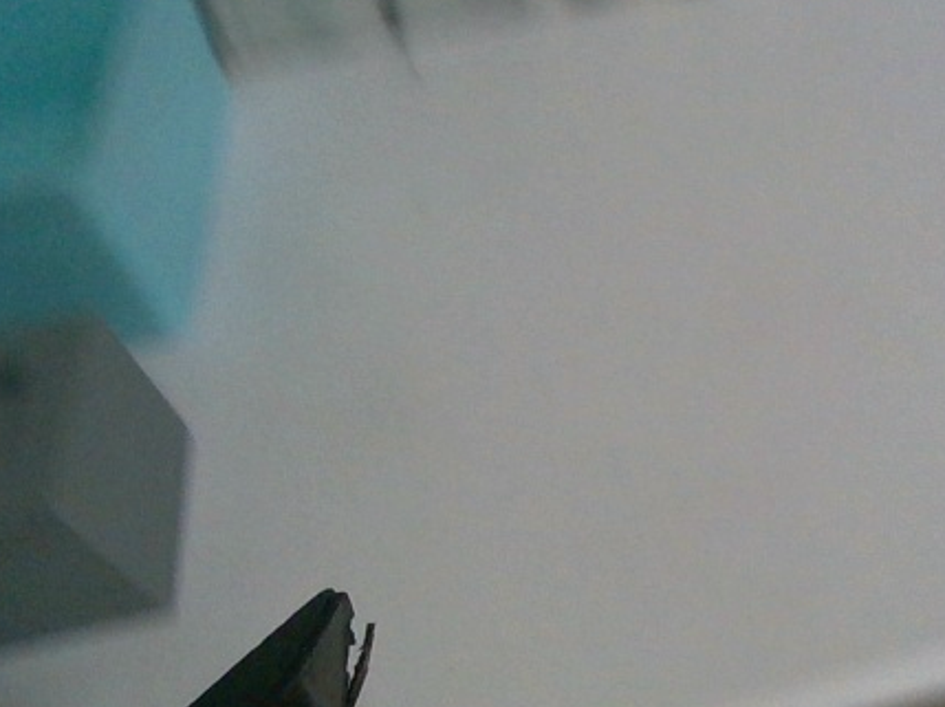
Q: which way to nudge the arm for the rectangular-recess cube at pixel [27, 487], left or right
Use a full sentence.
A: Relative to the gripper, the rectangular-recess cube at pixel [27, 487] is on the left.
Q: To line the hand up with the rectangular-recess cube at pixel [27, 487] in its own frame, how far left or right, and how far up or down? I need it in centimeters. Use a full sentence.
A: The alignment correction needed for the rectangular-recess cube at pixel [27, 487] in the gripper's frame is 19.0cm left and 9.3cm down.
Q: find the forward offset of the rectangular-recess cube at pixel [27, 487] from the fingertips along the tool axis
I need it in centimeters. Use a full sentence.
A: The approach depth from the fingertips to the rectangular-recess cube at pixel [27, 487] is about 14.9cm.
